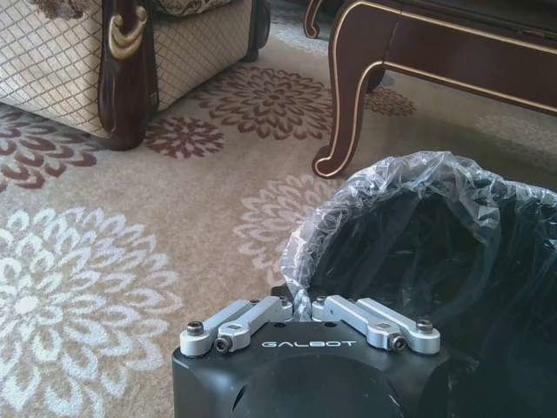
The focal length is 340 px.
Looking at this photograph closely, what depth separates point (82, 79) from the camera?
0.69 meters

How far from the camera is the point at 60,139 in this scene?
84.2 centimetres

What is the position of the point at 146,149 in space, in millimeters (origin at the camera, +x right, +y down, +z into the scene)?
(-342, -166, 875)

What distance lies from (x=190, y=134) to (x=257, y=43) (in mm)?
664

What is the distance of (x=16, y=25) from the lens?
0.68 meters

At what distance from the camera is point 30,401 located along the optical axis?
433mm

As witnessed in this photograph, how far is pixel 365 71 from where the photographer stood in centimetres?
72.5

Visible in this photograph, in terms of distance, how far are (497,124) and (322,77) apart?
748 mm

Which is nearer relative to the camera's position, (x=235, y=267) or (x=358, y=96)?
(x=235, y=267)

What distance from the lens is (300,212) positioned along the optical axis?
79.1cm

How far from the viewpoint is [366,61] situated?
0.71 meters

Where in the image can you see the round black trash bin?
[436,252]

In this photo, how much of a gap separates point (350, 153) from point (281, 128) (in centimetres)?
30.2

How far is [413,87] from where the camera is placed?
1.57 m

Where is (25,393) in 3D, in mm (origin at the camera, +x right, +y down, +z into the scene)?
(-328, 231, 439)

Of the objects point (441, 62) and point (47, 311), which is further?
point (441, 62)

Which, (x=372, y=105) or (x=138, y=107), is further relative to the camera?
(x=372, y=105)

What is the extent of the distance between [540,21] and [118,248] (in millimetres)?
838
